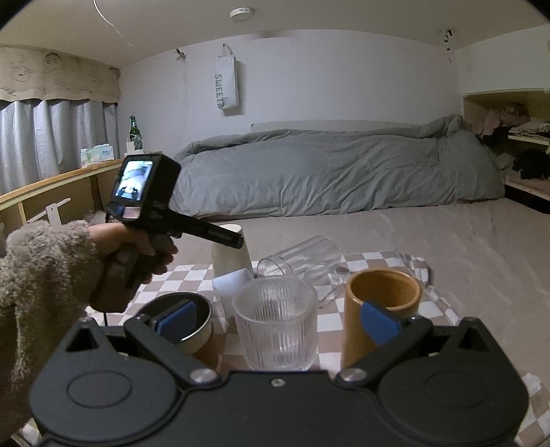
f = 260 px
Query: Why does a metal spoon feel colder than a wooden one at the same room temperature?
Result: Metal conducts heat away from your hand faster than wood does.
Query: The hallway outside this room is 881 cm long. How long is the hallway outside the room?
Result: 881 cm
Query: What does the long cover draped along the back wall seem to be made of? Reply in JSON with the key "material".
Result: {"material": "fabric"}
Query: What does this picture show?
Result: A person's arm holds a black device with a screen over a group of cups and containers on a checkered cloth in a room.
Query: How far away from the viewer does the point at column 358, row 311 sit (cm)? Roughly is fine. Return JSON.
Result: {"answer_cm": 20}
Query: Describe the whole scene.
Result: Several cups and clear containers stand on a brown-and-white checkered cloth, with dark gripper parts in the foreground. On the left, an arm in a fuzzy brown sleeve holds a black handheld device with a lit screen. Behind them are a grey cover along a white wall, a hanging white bag, curtains and shelves with folded fabric.
